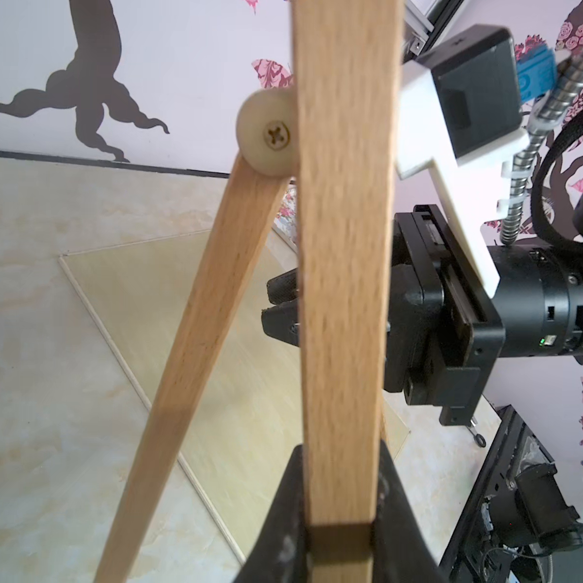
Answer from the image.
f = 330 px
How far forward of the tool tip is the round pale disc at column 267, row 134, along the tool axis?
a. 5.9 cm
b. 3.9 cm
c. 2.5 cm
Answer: c.
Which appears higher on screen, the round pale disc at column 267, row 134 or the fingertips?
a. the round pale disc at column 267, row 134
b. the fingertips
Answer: a.
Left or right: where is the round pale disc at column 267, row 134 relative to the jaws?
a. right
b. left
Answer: b.
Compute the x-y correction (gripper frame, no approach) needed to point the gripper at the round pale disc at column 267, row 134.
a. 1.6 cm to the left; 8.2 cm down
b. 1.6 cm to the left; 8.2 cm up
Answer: b.
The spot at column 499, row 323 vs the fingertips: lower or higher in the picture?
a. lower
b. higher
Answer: b.
